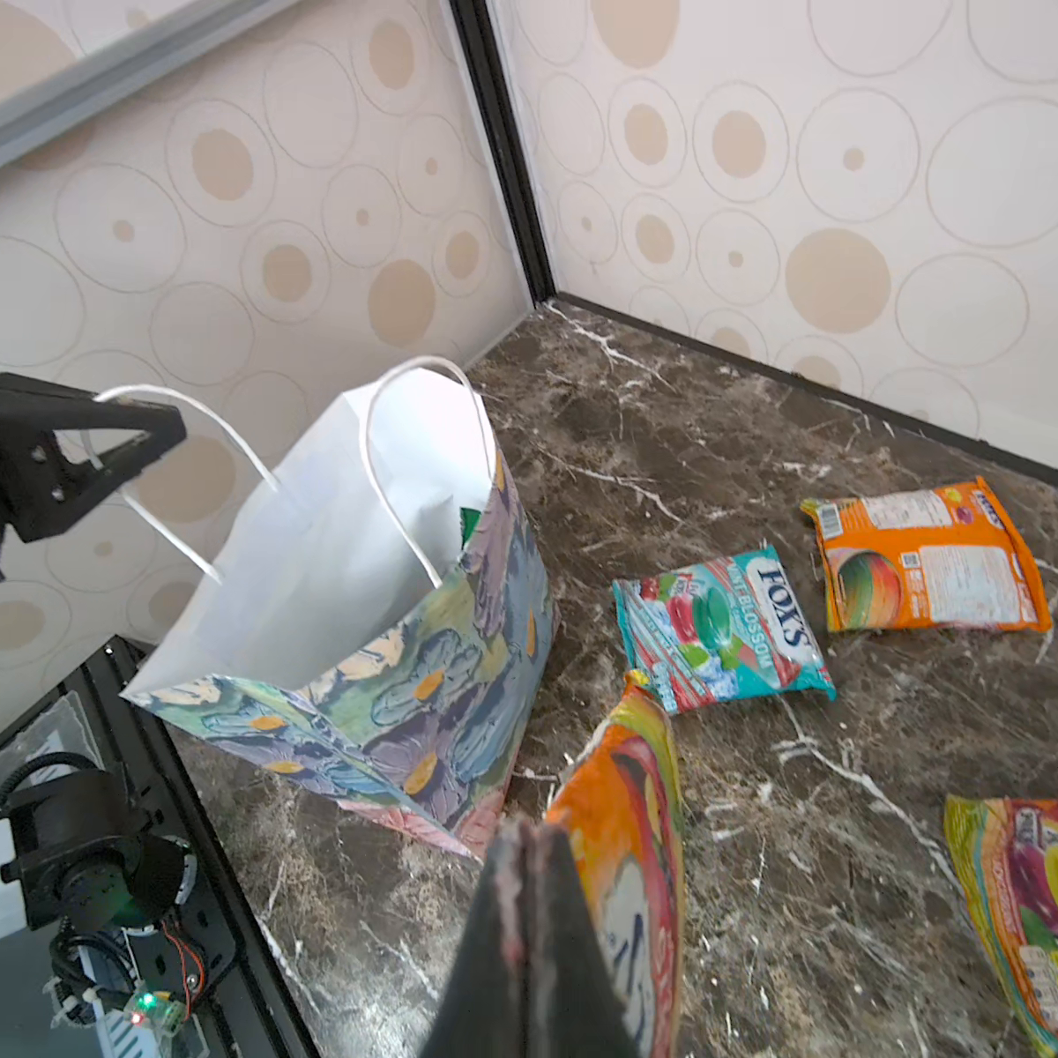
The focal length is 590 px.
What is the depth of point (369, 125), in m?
0.667
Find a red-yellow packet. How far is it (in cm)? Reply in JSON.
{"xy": [927, 556], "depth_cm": 47.4}
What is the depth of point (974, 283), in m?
0.503
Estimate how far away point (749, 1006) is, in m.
0.372
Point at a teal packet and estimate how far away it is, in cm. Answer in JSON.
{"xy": [720, 641], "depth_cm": 48.0}
